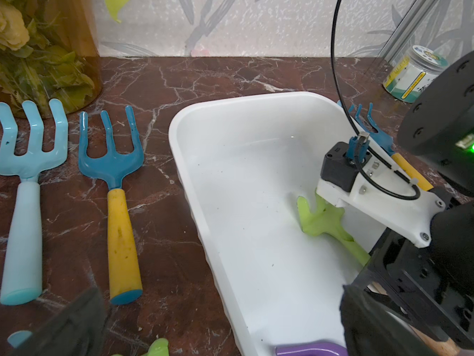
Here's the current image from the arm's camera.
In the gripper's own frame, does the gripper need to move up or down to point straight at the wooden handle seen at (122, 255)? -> down
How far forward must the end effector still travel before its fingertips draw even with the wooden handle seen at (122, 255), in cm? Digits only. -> 8.8
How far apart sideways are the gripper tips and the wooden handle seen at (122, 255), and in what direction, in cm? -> left 8.6
